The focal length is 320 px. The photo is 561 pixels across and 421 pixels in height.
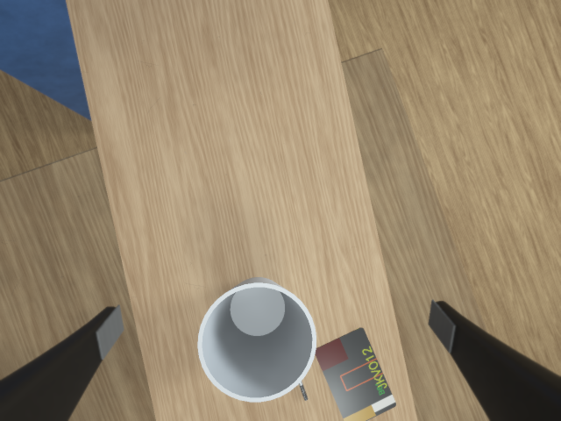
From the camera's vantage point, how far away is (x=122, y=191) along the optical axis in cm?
30.1

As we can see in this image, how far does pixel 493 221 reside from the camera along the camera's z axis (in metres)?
1.167

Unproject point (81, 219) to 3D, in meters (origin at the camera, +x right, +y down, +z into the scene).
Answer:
(-0.187, 0.009, 0.299)

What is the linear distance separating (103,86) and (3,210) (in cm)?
14.7

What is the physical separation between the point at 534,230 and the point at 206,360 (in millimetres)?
1373

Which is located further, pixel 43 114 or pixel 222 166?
pixel 43 114

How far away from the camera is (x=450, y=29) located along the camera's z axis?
116.6 cm

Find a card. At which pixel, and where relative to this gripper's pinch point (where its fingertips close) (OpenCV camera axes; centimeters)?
(355, 376), offset (7.5, 12.7, 20.2)

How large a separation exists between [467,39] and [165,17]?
125.4 cm

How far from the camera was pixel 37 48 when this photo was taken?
0.586 metres

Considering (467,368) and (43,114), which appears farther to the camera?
(43,114)

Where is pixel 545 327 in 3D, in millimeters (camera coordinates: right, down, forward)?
(975, 430, 1176)

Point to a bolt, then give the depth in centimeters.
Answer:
(303, 391), 30.6 centimeters

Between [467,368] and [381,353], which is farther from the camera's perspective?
[381,353]

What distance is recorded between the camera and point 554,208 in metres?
1.185

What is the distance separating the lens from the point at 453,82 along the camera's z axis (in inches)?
45.82

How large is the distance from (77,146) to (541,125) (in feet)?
5.413

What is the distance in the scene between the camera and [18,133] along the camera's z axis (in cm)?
105.4

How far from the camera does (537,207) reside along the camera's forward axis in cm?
118.1

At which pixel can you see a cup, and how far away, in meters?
(257, 341), 0.294 meters
